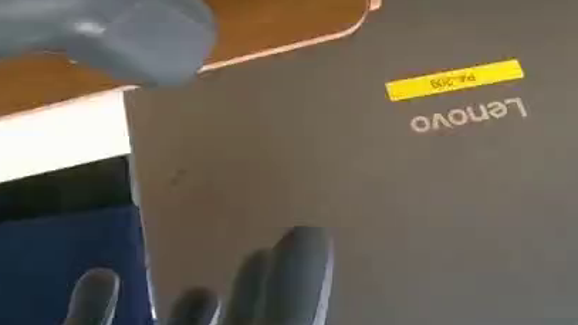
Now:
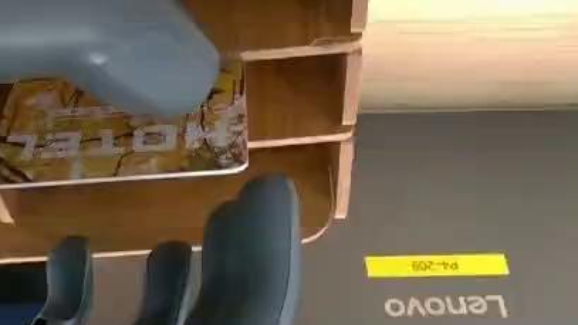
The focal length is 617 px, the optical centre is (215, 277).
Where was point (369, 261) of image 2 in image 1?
[391, 87]
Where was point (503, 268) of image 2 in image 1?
[518, 72]
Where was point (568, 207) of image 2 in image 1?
[574, 5]
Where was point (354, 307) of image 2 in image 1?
[380, 129]
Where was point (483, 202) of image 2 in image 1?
[491, 13]
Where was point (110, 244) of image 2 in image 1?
hidden
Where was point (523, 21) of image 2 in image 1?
out of view
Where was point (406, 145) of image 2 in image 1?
out of view
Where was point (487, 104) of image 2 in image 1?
out of view
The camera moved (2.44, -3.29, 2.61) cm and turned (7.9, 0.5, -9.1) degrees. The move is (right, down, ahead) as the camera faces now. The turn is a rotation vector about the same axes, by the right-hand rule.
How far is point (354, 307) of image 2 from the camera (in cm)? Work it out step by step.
Same point in image 1: (380, 129)
Lens distortion: small
Without the rotation = (380, 129) rotated by (-7.9, -0.5, 9.1) degrees = (385, 243)
Parallax in y = 243 - 307 = -64 px
Pixels from centre = 243 - 277 = -34 px
Depth = (focal length · move down - pixels from centre · move ahead) / parallax = (617 · (-3.29) - (-34) · 2.61) / (-64) = (-2029.93 - (-88.74)) / (-64) = -1941.19 / (-64) = 30.3 cm
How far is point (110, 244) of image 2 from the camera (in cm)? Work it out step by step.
Same point in image 1: hidden, so can't triangulate
Depth ≈ 18.4 cm
